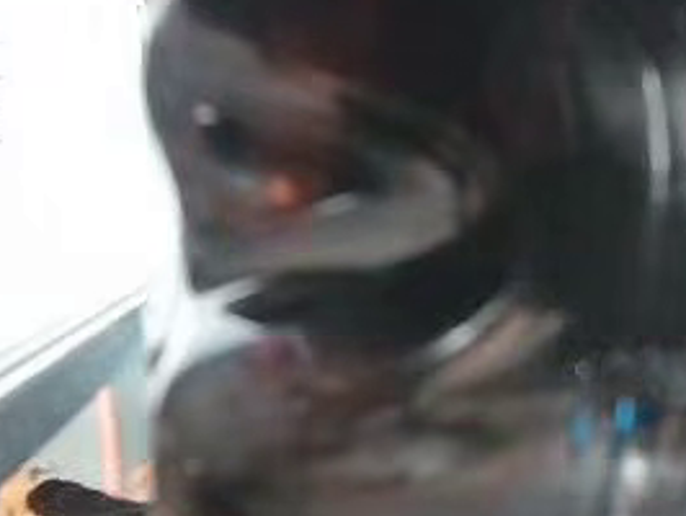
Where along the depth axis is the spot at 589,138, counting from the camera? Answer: ~98 mm
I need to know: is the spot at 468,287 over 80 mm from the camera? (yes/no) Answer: yes
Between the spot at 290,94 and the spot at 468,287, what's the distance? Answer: ~31 mm
